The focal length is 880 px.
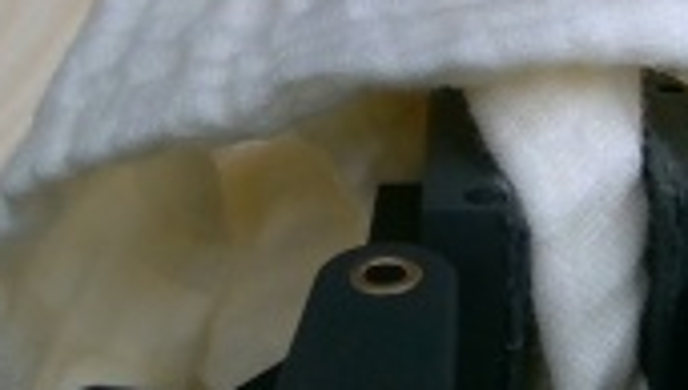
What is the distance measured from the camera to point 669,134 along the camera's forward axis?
89 mm

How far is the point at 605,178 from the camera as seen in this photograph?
86mm

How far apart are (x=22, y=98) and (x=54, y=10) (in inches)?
1.29

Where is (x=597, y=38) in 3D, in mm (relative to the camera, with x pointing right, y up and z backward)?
(24, 15, -81)

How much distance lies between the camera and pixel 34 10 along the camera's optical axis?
0.282 meters

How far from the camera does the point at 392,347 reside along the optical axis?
0.065 metres

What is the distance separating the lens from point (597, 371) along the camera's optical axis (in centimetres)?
8.5

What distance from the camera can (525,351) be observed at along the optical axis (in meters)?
0.087

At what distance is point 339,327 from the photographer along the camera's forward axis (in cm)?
6.8

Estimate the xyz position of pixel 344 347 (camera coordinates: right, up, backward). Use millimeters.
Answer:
(0, -11, -66)

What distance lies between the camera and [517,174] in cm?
8.6

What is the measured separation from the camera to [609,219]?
85mm

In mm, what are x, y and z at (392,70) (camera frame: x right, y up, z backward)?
(5, 12, -85)
